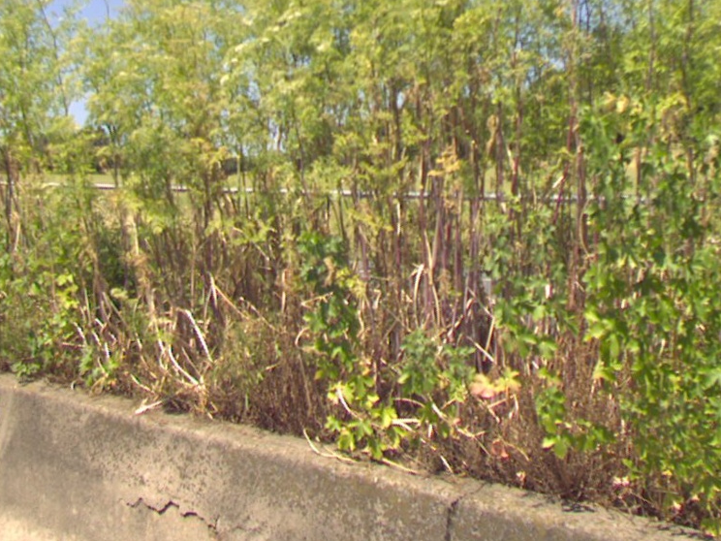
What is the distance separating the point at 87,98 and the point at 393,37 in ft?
5.11

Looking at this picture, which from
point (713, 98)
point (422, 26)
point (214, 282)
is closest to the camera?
point (713, 98)

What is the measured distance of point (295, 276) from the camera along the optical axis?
3.69 meters

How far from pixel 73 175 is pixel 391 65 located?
168 cm

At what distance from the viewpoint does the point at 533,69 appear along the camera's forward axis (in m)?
2.53

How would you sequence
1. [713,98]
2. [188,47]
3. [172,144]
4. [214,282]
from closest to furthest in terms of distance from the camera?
[713,98], [172,144], [188,47], [214,282]

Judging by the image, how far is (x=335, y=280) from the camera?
3.82 m

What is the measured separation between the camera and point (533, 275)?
141 inches

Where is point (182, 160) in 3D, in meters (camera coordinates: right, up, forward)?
(-0.58, 0.35, 3.09)

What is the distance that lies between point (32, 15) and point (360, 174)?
1.74 metres

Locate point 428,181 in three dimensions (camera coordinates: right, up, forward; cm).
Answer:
(21, 28, 310)

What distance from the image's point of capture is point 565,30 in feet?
10.9

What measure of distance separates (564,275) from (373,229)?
614 mm

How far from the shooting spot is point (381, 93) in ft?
8.82

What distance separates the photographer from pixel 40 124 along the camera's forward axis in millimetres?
3881

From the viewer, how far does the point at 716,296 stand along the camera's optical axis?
333 cm

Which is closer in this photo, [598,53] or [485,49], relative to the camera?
[485,49]

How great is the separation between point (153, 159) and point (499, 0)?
126 centimetres

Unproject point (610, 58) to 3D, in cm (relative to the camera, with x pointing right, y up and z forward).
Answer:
(75, 63, 295)

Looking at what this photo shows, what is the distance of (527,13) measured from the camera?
2705 millimetres

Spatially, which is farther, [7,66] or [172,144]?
[7,66]

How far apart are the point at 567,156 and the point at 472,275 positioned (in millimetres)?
554
